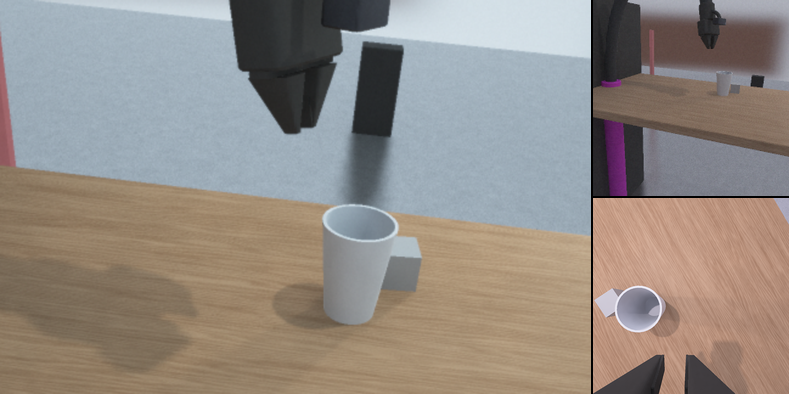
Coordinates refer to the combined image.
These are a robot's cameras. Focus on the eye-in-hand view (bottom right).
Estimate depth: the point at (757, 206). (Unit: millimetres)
305 millimetres.
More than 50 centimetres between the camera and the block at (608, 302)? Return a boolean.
False
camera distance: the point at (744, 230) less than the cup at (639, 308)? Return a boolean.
False
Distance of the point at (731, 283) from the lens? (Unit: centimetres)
29.3 centimetres.
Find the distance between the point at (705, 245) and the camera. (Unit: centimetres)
29.5 centimetres.
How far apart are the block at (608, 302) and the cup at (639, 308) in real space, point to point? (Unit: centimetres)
5.7 centimetres.
